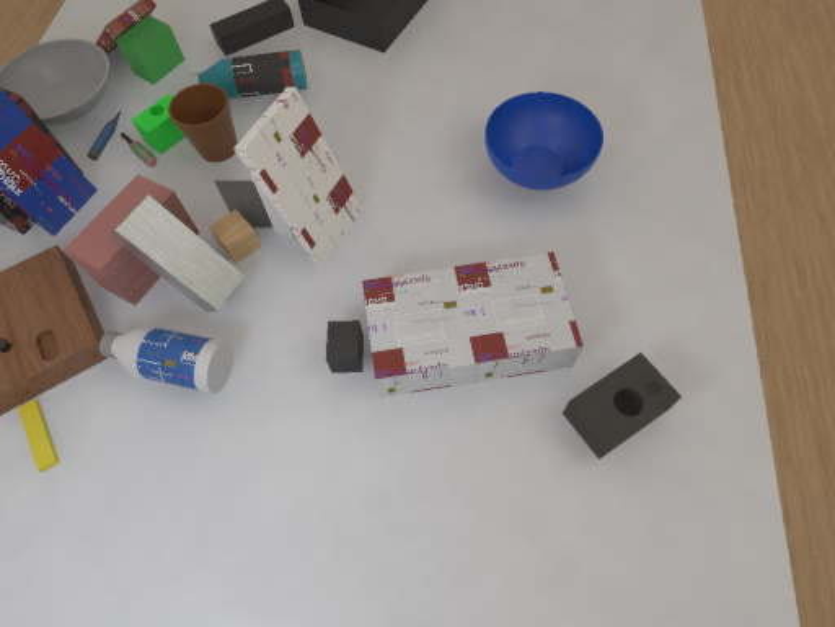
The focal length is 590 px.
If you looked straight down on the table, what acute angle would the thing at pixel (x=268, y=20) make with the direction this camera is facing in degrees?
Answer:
Approximately 62°
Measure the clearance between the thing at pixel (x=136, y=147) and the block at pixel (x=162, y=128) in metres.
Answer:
Approximately 0.008 m
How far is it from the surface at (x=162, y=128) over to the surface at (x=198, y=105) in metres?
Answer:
Approximately 0.060 m
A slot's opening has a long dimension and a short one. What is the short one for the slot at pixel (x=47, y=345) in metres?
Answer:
Approximately 0.021 m
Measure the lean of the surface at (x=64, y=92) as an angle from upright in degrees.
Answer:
Approximately 90°
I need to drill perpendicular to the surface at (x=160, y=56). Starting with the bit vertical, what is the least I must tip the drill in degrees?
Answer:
Approximately 90°
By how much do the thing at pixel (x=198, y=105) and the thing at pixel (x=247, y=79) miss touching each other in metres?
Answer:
Approximately 0.049 m
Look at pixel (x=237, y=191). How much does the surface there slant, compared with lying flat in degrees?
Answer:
Approximately 90°
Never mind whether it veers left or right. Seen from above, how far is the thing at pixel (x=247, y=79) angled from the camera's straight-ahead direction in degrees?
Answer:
Approximately 86°
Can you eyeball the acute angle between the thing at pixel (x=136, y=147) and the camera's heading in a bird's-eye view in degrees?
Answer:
Approximately 42°
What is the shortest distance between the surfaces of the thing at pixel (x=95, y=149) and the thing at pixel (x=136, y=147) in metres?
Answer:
Approximately 0.015 m
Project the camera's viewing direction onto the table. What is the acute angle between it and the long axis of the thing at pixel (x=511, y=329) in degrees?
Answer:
Approximately 85°
